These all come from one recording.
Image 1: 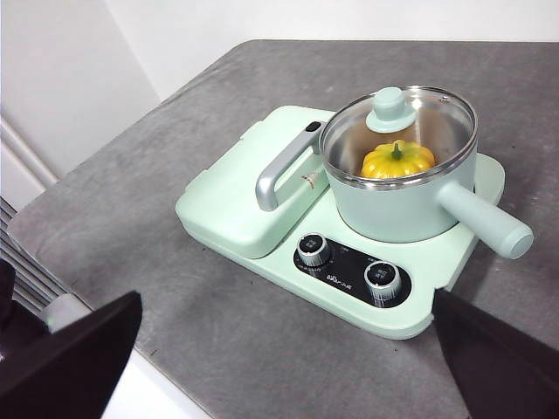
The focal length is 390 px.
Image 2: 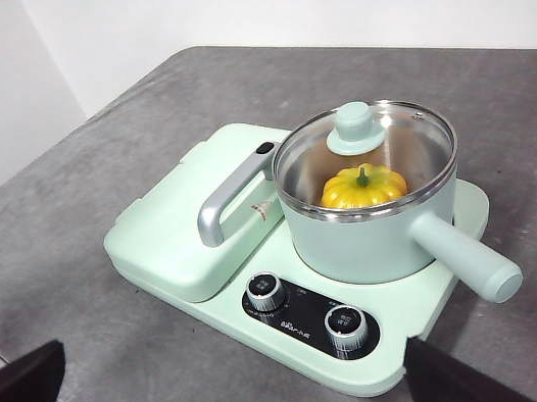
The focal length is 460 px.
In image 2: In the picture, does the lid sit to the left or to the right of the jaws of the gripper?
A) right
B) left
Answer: A
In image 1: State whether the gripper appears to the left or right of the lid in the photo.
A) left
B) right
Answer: A
